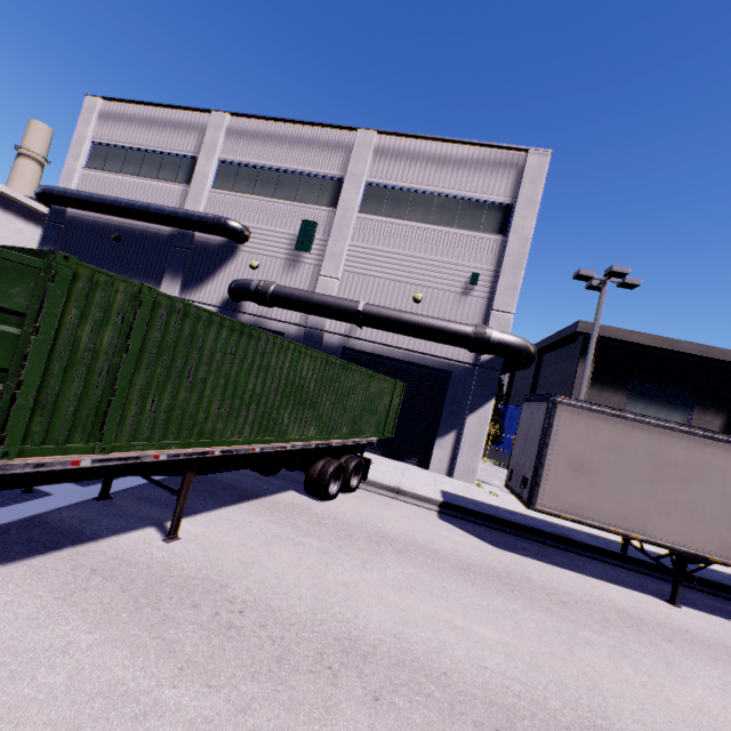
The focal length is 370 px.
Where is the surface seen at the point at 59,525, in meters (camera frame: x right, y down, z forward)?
(-4.52, 2.37, 5.40)

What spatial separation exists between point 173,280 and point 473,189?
50.1 ft

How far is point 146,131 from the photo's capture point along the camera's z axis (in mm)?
19906

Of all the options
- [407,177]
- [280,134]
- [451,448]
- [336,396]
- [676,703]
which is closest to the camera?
[676,703]

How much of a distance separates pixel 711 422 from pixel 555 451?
2279 centimetres

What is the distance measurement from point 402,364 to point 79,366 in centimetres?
1362

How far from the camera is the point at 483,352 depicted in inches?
578

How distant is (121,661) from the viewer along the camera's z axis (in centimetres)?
346

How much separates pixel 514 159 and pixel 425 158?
13.2 ft

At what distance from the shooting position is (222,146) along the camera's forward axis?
19.1m

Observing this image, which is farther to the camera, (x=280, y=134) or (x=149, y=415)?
(x=280, y=134)

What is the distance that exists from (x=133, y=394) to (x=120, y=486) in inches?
148

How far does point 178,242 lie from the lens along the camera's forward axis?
18656mm

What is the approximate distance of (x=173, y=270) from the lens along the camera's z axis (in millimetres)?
18547

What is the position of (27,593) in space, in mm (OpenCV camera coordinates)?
(-3692, 2493, 3998)

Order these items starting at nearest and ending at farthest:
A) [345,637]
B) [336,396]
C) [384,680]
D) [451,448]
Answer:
[384,680] → [345,637] → [336,396] → [451,448]

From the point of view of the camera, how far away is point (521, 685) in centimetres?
448

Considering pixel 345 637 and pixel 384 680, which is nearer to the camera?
pixel 384 680

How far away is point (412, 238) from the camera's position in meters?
17.0

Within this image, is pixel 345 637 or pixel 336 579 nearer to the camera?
pixel 345 637

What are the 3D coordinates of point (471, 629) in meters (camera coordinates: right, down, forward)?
(1.56, 3.90, 5.39)

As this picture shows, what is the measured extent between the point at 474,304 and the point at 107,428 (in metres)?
14.6

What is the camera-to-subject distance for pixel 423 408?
16406 millimetres
